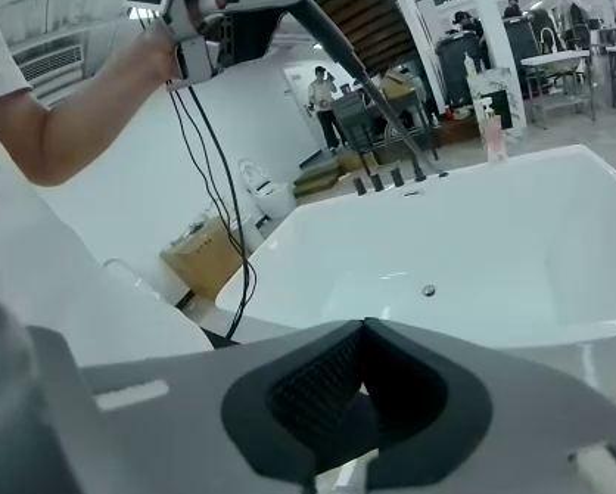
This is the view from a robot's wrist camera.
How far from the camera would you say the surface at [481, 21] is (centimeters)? roughly 116 centimeters
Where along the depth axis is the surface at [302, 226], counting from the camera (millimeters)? roughly 1297 millimeters
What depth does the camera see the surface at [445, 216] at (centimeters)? roughly 80 centimeters
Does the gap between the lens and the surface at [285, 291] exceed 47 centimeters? yes
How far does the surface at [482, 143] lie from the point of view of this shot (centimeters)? roughly 182 centimeters
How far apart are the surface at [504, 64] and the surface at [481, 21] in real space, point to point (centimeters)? roughly 58 centimeters
